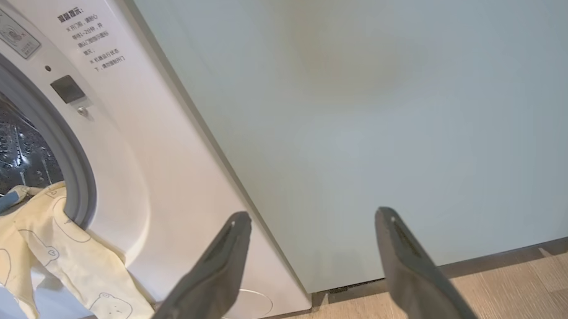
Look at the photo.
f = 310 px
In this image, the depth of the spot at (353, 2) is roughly 23.1 cm.
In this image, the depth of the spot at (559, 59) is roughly 25.1 cm.
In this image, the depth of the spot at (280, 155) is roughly 31.5 cm.
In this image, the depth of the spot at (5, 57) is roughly 28.1 cm.
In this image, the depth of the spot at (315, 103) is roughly 28.0 cm.
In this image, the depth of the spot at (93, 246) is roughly 41.4 cm.
